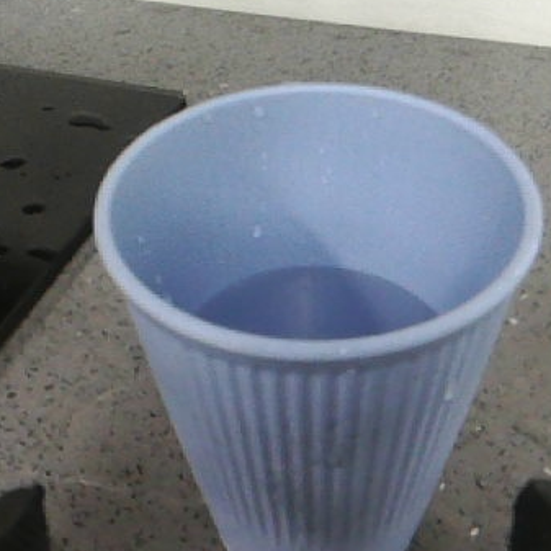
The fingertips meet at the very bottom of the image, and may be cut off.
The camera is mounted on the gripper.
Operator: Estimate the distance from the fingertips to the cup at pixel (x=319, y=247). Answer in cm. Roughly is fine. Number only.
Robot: 10
